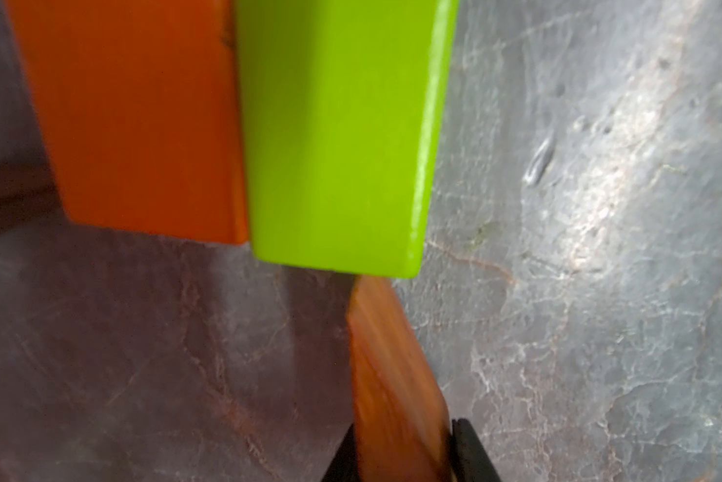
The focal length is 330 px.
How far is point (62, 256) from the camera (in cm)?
9.1
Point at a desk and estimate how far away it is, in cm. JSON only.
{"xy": [654, 213], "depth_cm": 8.2}
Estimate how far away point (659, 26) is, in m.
0.067
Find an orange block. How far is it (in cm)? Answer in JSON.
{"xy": [132, 102], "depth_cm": 4.7}
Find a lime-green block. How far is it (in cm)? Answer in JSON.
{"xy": [346, 112], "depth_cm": 4.8}
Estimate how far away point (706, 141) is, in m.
0.075
